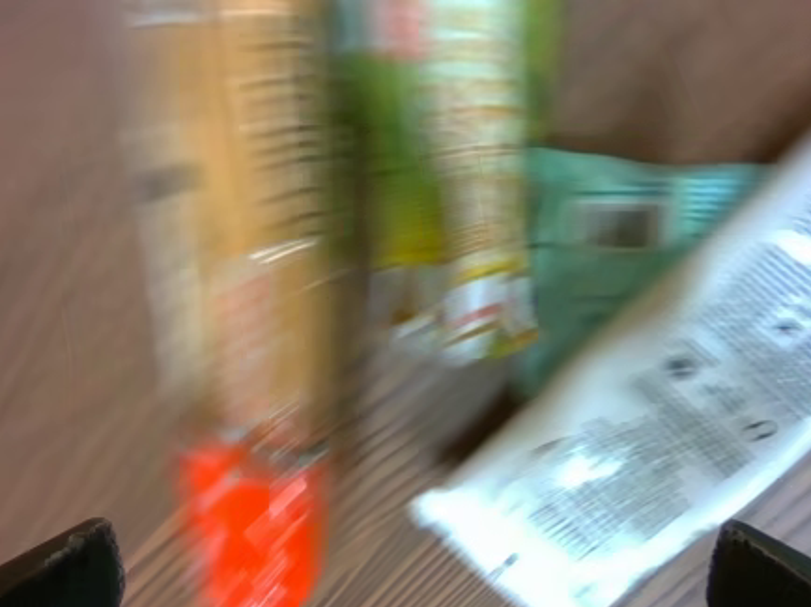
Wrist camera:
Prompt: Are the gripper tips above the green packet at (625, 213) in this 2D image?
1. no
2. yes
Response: 1

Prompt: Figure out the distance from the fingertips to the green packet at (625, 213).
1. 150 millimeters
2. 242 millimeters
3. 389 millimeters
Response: 1

